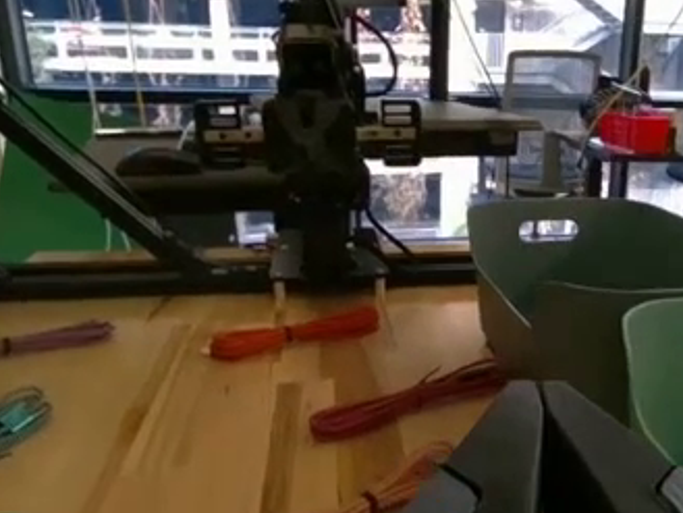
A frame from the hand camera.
Quick check: how far is the surface at <250, 63> from the surface at <28, 227>, in m? Answer: 2.294 meters
In this photo, does the surface at <231, 379> lie less than 1 meter from the point the shot was taken from? Yes or no? Answer: Yes
Say whether the surface at <578, 435> is located less than 0.04 meters from the camera that shot this. Yes or no? Answer: No
Can you tell me which is farther away, the surface at <250, 63> or the surface at <28, 227>? Answer: The surface at <250, 63>
I need to know: is the surface at <607, 476> nearer the camera than the surface at <374, 233> is? Yes or no? Answer: Yes
How much is the distance from the surface at <607, 476> to the surface at <231, 379>, in m? Answer: 0.503 meters
